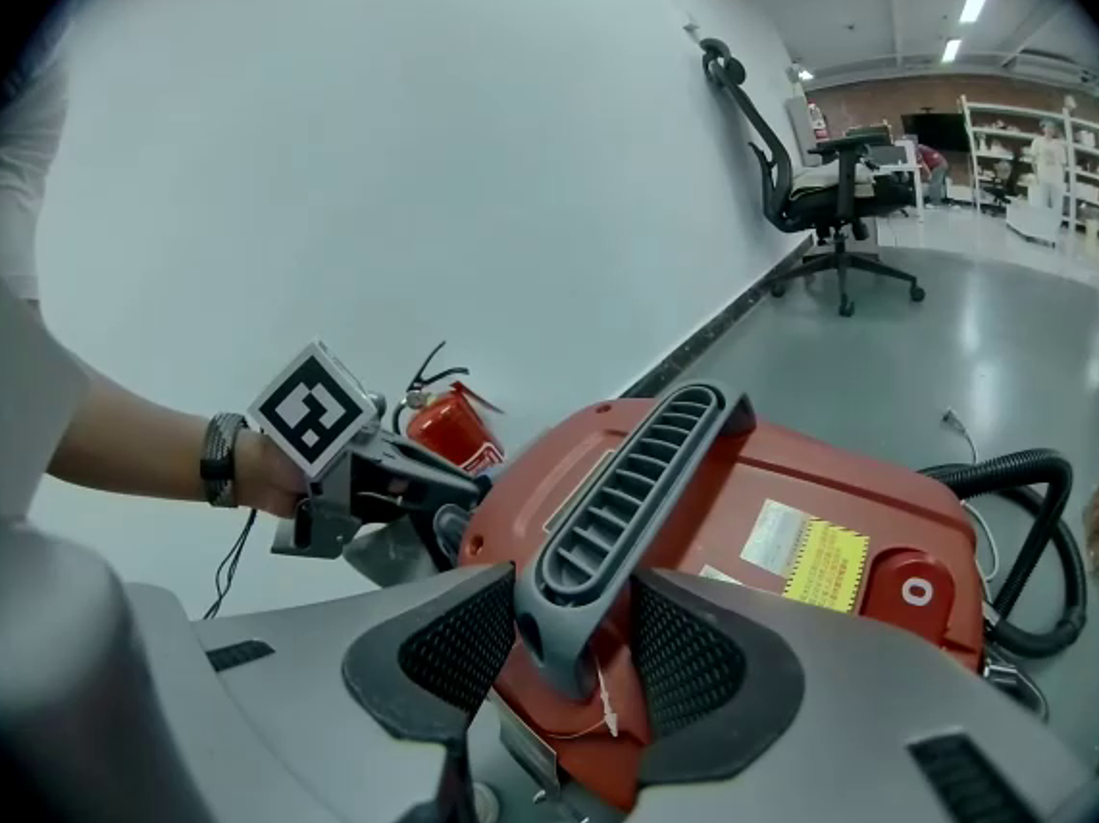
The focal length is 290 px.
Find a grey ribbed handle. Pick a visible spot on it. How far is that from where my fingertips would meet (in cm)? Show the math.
Where the fingertips would meet: at (553, 562), depth ≈ 10.7 cm
Grey ribbed handle: at (630, 475), depth ≈ 9.8 cm
Forward = object depth - fingertip depth = 9.8 - 10.7 = -0.9 cm
Right of the fingertips ≈ 2.7 cm
Down from the fingertips ≈ -3.6 cm
Total distance = √(forward² + right² + down²) = √((-0.9)² + 2.7² + (-3.6)²) = 4.6 cm
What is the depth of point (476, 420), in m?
0.532
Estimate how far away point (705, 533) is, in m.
0.112
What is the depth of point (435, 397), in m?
0.506
